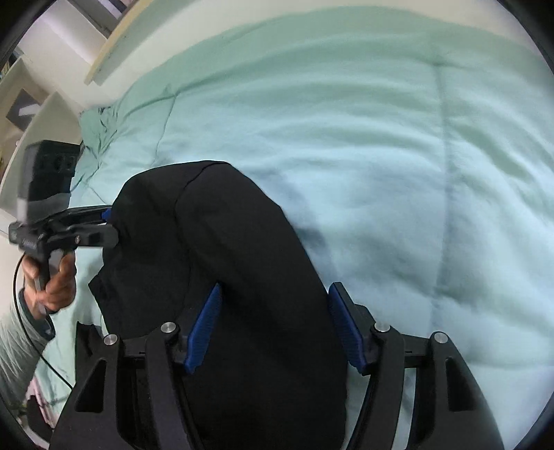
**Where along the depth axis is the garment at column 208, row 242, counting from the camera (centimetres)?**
Roughly 12.4 cm from the viewpoint.

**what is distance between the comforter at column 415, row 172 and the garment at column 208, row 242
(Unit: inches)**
I'd say 5.9 in.

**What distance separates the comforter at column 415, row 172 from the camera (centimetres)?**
It's roughly 12.7 cm from the lens.

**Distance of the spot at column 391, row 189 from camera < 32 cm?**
Yes

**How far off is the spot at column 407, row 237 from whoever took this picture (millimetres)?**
Close to 122 mm.

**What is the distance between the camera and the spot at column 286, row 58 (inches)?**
I'd say 8.1 in.

